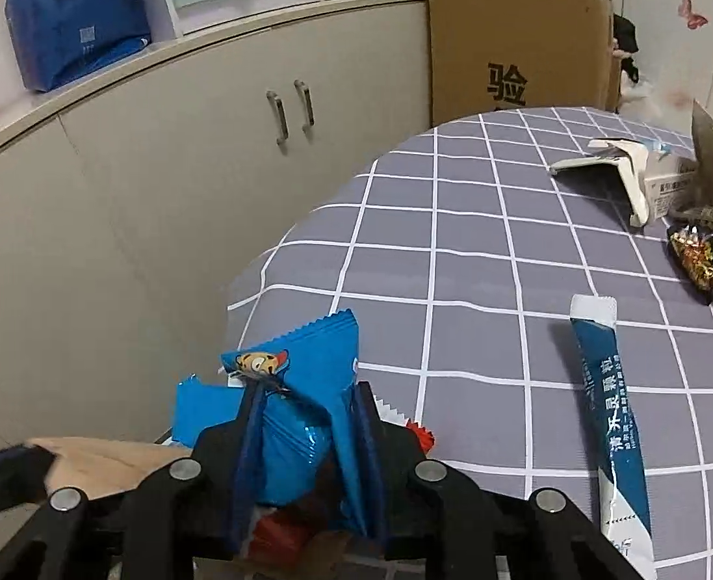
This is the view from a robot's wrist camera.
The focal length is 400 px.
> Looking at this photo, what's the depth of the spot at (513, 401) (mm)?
Approximately 126 mm
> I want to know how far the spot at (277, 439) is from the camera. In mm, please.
Approximately 106 mm
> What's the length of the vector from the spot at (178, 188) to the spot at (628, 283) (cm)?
Approximately 60.8 cm
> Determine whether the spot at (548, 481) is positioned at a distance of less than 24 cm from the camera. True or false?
True
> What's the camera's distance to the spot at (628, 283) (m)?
Approximately 0.160 m
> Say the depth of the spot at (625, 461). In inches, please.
Approximately 3.8 in
